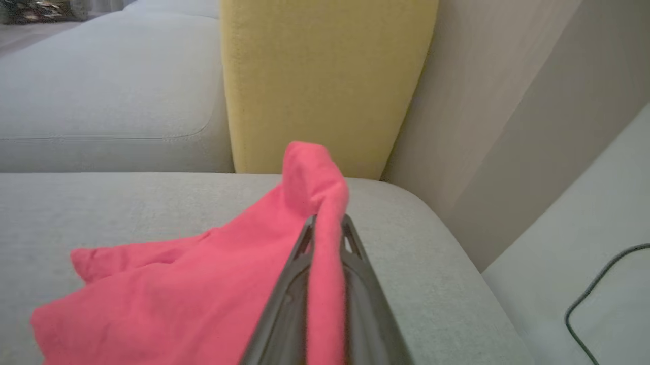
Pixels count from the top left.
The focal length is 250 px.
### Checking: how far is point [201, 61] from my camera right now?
About 672 mm

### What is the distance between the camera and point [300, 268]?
About 76 mm

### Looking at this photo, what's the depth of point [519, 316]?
About 533 mm

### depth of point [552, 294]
About 468 mm

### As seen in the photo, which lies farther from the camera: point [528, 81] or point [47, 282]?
Point [528, 81]

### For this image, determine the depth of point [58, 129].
About 383 mm

